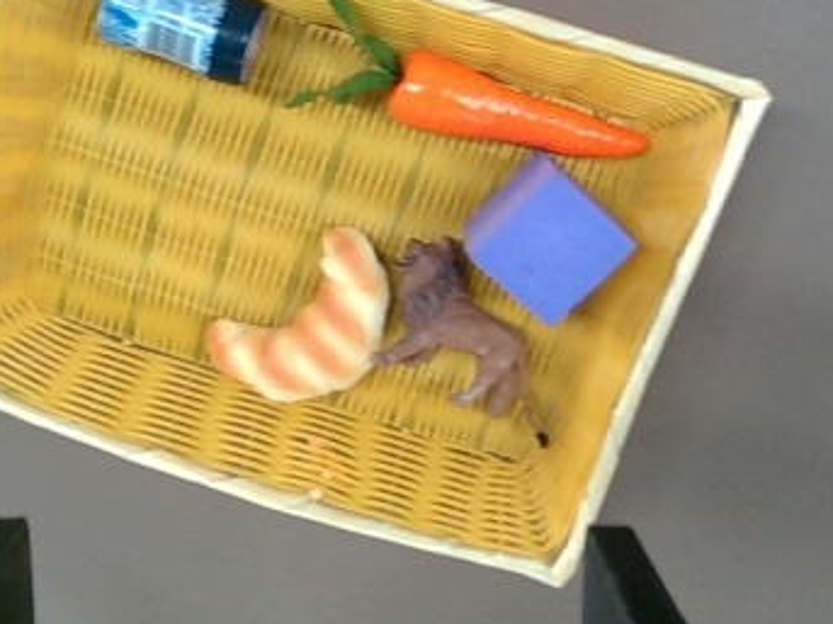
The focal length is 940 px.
Operator: Which way must you shift to be aligned with the bread-like toy: left or right?
Robot: left
Operator: to point at the yellow basket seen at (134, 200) how must the gripper move in left right and up down
Measure in inches.
Robot: left by 5.1 inches, up by 0.6 inches
Operator: What is the projected distance from the fingertips to the yellow basket along the approach direction in inches?
Robot: 15.5 inches
Operator: If the hand keeps moving straight where it points, how far until the fingertips are level with the bread-like toy in inches?
Robot: 14.1 inches
